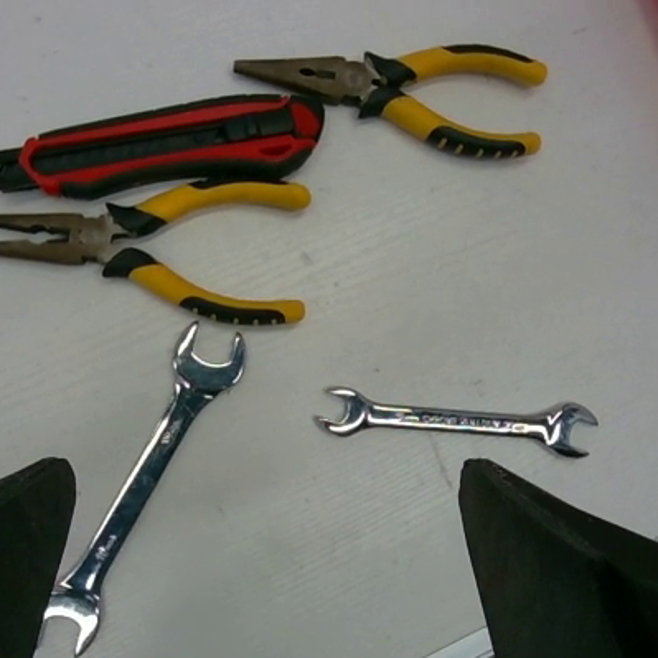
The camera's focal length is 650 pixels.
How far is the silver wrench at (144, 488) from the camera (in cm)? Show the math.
Physical size: about 13.6 cm
Opposite edges: (76, 625), (207, 363)
Apparent size = sqrt((207 - 76)^2 + (625 - 363)^2) = 293 px
Depth = focal length * physical size / apparent size = 650 * 13.6 / 293 = 30.2 cm
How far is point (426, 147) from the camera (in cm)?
33.6
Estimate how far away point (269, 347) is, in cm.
31.8
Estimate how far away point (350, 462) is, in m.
0.321
